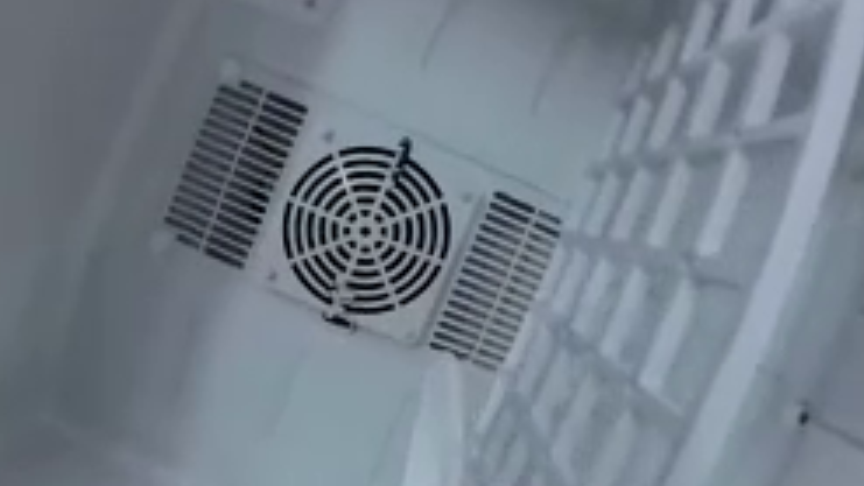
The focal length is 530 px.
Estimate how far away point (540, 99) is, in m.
0.259
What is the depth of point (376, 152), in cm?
24.6
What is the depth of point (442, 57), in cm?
25.1
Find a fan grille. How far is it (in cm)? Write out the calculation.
Location: (362, 218)
Opposite edges: (362, 147), (371, 311)
Size in pixels = √((371 - 362)² + (311 - 147)²) = 164 px
Physical size ≈ 7.9 cm
Distance = focal length × physical size / size in pixels = 530 × 7.9 / 164 = 25.5 cm
